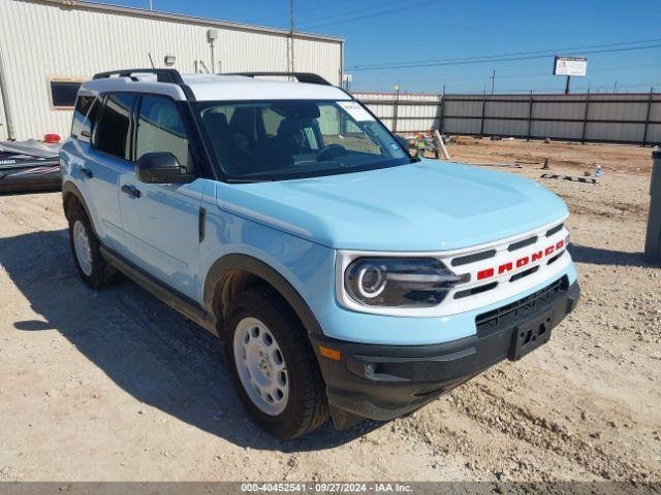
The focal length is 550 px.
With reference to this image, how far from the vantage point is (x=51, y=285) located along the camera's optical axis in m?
5.71

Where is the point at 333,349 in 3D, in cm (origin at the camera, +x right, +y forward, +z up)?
(1, 253, -47)

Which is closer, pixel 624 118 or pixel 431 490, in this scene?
pixel 431 490

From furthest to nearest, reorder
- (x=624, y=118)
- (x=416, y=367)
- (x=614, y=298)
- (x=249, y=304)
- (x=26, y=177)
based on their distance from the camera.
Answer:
(x=624, y=118) > (x=26, y=177) > (x=614, y=298) > (x=249, y=304) > (x=416, y=367)

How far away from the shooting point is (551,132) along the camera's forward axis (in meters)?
28.9

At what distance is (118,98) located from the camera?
4625mm

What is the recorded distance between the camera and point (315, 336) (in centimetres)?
261

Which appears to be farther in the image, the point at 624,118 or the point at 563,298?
the point at 624,118

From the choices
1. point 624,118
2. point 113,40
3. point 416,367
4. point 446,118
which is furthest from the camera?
point 446,118

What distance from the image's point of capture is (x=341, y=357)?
2516 millimetres

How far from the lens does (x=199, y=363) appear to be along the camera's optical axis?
13.3 feet

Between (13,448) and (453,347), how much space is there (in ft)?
8.29

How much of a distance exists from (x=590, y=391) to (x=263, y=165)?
258 centimetres

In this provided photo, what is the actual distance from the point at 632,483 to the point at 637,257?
4.66m

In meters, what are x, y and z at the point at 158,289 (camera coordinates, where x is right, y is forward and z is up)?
(-1.26, 4.03, -0.31)

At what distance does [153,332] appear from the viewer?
4566 millimetres

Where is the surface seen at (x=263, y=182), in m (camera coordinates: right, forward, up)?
(-0.40, 3.30, 0.39)

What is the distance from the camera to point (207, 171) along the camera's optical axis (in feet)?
11.0

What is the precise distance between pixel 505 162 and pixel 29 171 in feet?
46.2

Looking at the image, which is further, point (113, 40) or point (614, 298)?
point (113, 40)

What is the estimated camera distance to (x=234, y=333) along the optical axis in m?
3.26

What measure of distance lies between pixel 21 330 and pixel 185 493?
273 centimetres

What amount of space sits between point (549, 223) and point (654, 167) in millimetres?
4258
